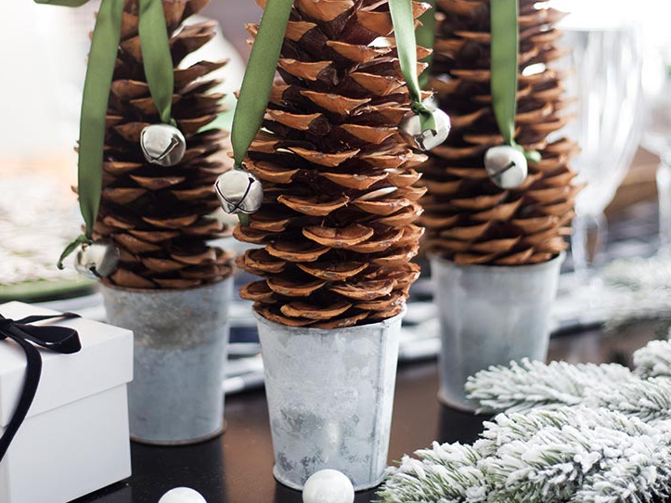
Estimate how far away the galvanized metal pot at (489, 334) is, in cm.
76.5
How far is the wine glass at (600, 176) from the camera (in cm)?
95.7
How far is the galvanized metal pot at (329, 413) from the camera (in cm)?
63.1
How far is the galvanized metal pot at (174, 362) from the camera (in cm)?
71.2
